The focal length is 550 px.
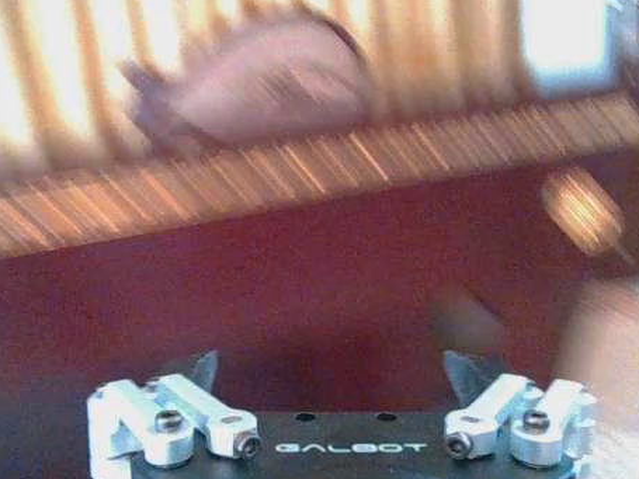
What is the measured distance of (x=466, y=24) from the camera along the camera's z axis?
74.15 inches

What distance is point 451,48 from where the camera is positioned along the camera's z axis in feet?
6.263

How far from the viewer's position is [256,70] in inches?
57.21

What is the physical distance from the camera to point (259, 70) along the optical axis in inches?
57.23

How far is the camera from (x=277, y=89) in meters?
1.459
